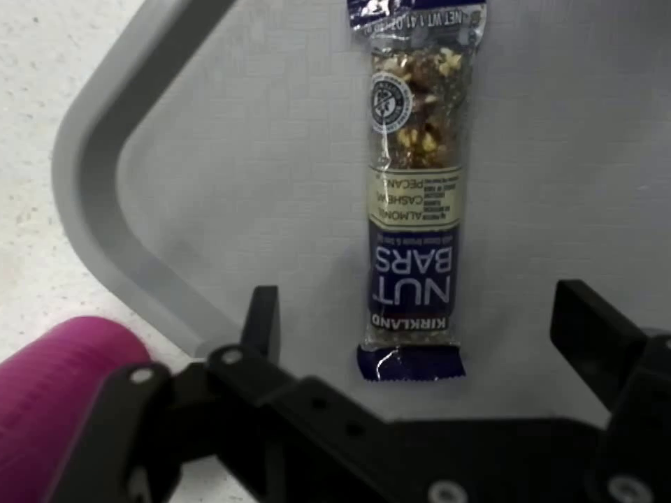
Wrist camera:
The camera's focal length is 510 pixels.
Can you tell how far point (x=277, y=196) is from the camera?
21.4 cm
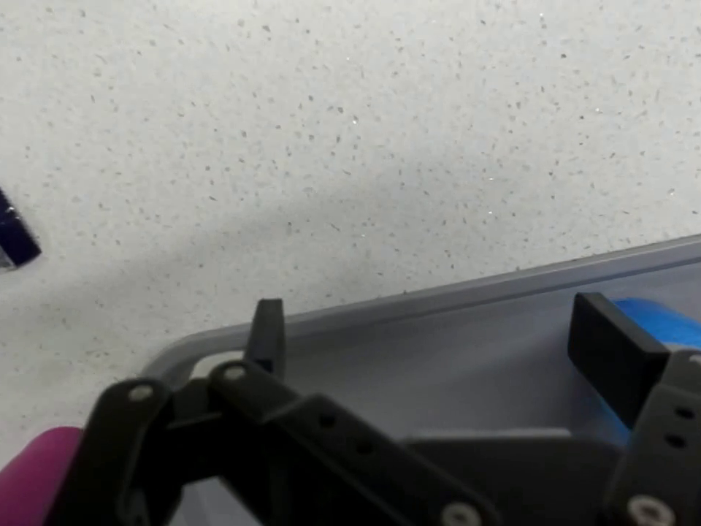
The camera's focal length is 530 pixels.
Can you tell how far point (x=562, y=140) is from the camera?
27.8 cm
